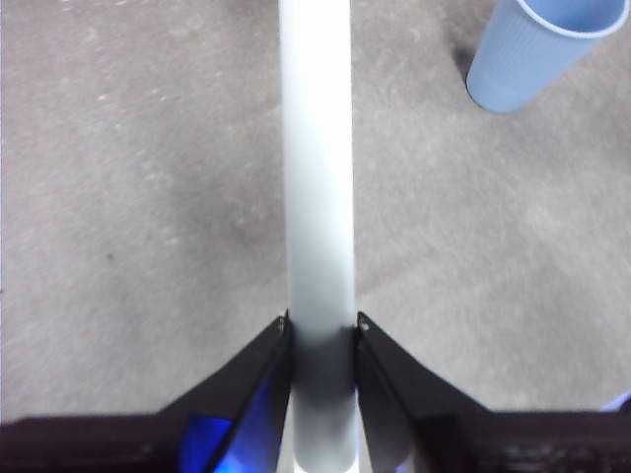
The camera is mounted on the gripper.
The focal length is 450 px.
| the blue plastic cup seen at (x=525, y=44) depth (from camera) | 31.2 cm |
